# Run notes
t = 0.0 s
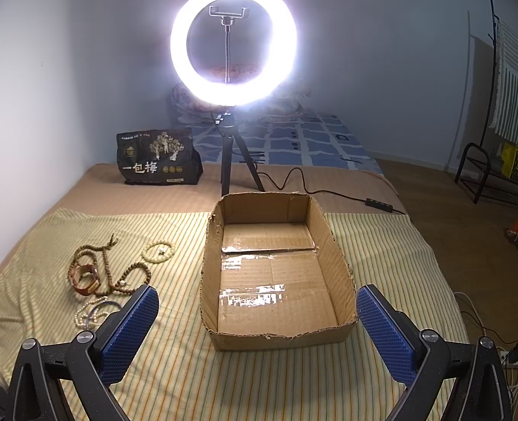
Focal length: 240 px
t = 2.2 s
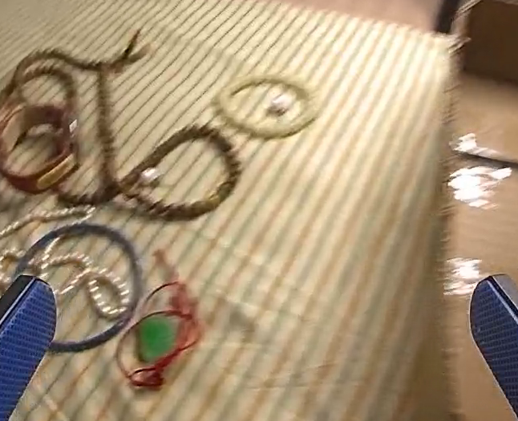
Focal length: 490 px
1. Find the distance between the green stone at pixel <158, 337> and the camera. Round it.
The camera is 22 centimetres from the green stone at pixel <158, 337>.
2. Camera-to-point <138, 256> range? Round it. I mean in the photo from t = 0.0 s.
Estimated at 37 centimetres.
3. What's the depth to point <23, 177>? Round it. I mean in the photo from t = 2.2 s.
Maybe 25 centimetres.
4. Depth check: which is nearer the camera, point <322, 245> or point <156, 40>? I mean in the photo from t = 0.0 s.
Point <322, 245> is nearer the lens.
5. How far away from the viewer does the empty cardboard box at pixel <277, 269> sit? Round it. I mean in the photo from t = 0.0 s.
The depth is 34 centimetres.
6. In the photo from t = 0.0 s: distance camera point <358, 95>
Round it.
144 centimetres.
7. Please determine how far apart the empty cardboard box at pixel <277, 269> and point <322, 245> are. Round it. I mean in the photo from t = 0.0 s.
I get 8 centimetres.
